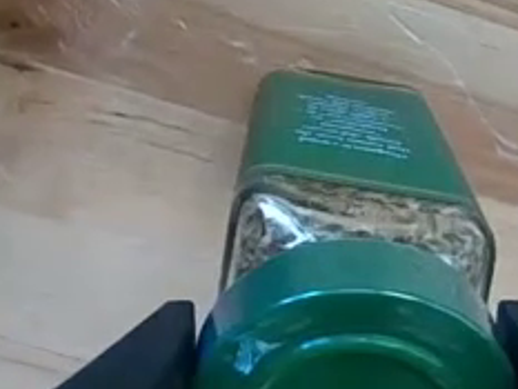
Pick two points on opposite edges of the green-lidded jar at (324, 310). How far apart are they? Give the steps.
Real size ~ 3.6 cm
Endpoints: (218, 295), (493, 334)
Size in the image = sqrt((493 - 218)**2 + (334 - 295)**2) = 278 px
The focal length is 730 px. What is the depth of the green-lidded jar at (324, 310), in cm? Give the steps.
Distance = focal length * real size / size in the image = 730 * 3.6 / 278 = 9.5 cm
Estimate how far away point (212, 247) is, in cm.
20.8
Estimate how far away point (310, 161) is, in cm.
12.4
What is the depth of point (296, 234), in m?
0.108
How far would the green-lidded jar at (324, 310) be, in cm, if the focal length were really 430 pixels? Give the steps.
Distance = focal length * real size / size in the image = 430 * 3.6 / 278 = 5.6 cm
